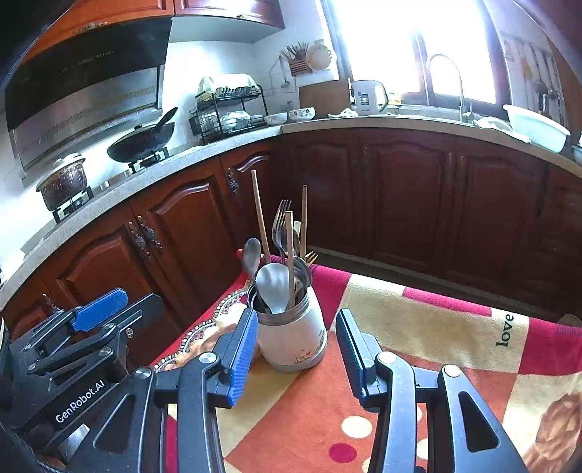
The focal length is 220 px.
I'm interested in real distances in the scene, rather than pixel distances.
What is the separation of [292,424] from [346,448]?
0.080 meters

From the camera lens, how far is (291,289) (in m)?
0.273

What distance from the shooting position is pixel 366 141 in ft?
2.623

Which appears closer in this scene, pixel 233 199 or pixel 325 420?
pixel 325 420

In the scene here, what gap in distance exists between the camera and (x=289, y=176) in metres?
1.134

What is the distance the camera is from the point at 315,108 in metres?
1.282

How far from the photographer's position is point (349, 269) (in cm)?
118.3

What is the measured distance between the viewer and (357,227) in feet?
3.577

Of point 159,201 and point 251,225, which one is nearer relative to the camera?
point 159,201

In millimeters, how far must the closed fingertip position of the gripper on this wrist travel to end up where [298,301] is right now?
156

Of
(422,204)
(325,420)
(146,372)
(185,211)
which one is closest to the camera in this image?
(146,372)

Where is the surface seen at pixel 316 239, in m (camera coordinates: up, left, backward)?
(0.111, -0.139, -1.315)

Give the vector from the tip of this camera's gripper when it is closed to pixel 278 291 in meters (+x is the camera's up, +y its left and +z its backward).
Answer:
(-0.006, 0.019, -0.161)

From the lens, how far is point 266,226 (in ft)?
3.697

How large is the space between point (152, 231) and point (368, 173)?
87.7 centimetres

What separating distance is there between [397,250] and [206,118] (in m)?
1.321

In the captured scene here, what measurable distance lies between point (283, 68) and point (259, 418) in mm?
1887

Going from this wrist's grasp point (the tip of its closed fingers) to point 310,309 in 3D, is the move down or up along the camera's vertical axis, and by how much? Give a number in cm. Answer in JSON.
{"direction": "down", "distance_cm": 2.5}

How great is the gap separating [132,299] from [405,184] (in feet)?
3.701

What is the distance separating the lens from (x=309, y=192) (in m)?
1.125

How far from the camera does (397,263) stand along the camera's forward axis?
106.7 cm

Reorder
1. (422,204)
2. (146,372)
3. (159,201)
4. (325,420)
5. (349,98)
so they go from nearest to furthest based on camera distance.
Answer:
(146,372)
(325,420)
(159,201)
(422,204)
(349,98)

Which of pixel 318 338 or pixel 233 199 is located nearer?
pixel 318 338

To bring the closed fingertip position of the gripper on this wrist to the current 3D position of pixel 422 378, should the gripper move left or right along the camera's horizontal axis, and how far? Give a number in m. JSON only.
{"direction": "right", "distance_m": 0.046}

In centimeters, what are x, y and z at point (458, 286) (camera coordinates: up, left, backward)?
(-13.8, -81.9, -88.3)

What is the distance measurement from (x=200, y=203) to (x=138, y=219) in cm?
25.2

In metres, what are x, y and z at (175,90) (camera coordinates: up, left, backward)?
(1.006, 0.700, -0.916)
